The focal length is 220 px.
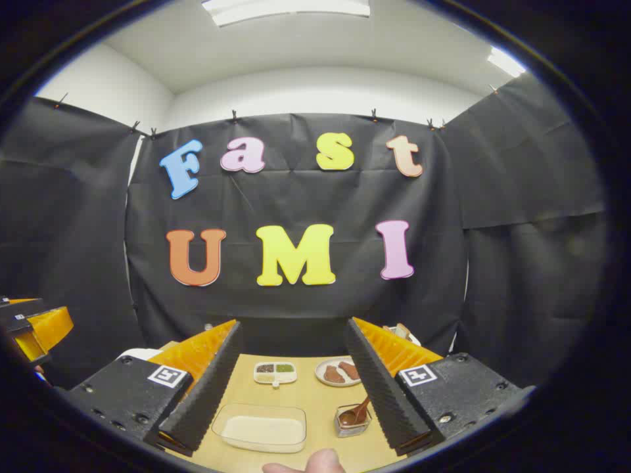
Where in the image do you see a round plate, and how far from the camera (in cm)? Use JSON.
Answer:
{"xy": [338, 372], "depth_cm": 65.0}

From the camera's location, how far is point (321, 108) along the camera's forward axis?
121.8 cm

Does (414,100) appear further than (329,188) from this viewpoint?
Yes

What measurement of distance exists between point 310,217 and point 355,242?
25.3cm

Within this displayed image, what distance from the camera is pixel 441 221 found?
1.01m

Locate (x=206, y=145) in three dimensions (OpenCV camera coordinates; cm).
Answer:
(-59.9, -59.6, 97.9)

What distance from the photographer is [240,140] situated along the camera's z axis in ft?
3.37

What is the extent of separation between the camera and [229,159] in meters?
0.99

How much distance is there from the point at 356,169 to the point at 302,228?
0.47 metres

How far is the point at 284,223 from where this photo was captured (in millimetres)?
1007

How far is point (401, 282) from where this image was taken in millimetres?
966

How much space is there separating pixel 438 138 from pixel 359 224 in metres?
0.97

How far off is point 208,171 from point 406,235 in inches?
42.90

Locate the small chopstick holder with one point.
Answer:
(353, 420)

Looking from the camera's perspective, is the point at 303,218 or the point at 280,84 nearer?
the point at 303,218

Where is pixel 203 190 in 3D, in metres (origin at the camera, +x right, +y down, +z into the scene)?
(-0.569, -0.276, 0.952)

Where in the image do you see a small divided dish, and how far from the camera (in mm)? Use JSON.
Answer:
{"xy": [275, 372], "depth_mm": 643}

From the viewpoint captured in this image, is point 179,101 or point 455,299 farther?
point 179,101

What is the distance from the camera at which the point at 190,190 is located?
0.93 meters

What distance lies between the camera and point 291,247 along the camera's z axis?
0.98m
